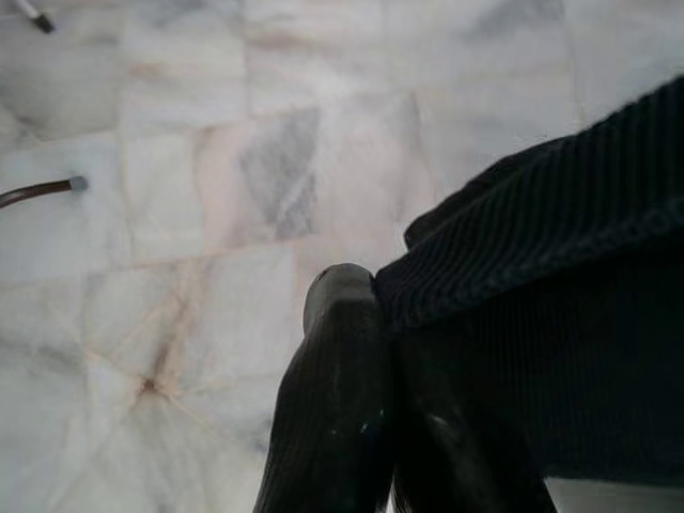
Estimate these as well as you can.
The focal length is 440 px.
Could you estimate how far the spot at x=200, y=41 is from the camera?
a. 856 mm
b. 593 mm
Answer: a
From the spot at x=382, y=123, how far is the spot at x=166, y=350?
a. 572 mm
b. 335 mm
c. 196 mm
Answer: a
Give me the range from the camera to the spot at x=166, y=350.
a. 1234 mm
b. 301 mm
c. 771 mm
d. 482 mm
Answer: c
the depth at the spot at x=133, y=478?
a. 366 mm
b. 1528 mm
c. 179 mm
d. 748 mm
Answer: d
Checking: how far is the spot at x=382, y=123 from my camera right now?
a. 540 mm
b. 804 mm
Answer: b
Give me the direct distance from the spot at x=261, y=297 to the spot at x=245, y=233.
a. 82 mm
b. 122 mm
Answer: b
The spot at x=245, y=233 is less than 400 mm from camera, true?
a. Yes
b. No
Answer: b
